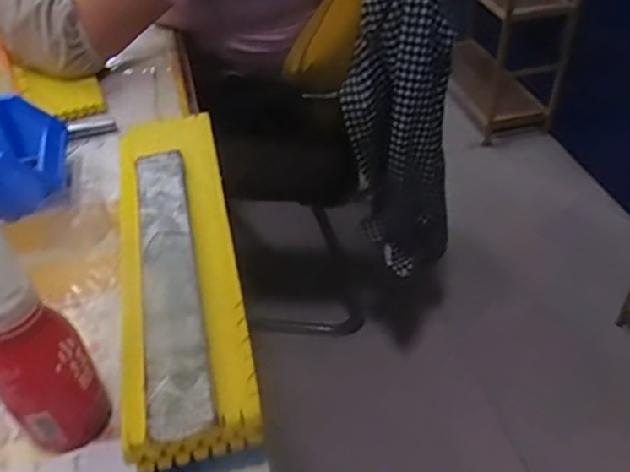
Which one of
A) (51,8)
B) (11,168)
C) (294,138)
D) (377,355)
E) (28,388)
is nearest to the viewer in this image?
(28,388)

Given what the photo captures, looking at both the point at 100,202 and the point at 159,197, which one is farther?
the point at 100,202

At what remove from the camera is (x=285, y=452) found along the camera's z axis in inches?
52.08

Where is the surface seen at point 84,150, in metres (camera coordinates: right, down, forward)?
(-0.271, -0.101, 0.706)

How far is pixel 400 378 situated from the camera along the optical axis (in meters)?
1.41

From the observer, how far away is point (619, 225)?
1538mm

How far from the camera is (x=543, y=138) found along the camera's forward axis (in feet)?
5.94

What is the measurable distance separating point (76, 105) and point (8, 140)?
0.366 ft

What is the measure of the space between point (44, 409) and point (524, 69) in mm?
1698

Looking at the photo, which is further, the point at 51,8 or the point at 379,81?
the point at 379,81

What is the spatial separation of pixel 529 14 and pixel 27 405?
1.60m

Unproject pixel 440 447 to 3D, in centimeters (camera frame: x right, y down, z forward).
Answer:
(26.8, 44.9, 132.7)

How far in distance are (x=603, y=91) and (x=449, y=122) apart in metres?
0.45

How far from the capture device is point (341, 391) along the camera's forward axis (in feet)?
4.61

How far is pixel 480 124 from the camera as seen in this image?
187.8 centimetres

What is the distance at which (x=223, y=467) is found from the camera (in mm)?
411

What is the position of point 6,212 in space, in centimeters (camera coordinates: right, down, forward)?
(-31.3, -2.5, 61.4)

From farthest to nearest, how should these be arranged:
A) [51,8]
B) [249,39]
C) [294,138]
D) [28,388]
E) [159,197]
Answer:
1. [294,138]
2. [249,39]
3. [51,8]
4. [159,197]
5. [28,388]

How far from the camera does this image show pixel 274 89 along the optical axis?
0.97 m

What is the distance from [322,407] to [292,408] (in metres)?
0.07

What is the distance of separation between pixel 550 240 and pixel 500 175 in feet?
1.05

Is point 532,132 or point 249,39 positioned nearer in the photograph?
point 249,39

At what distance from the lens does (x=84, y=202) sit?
0.61 m
